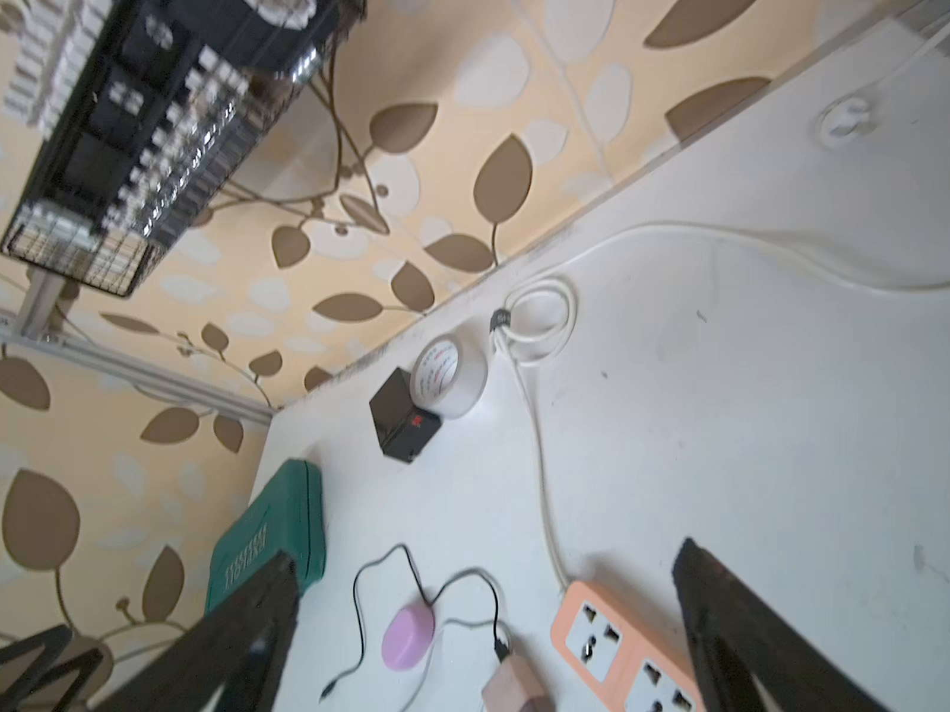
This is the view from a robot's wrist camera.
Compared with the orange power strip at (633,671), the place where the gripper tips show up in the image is higher.
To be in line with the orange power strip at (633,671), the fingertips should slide 9.5 centimetres right.
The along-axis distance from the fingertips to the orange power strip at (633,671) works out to 8.1 centimetres.
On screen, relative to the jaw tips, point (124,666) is lower.
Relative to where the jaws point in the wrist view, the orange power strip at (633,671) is 20.0 centimetres down.
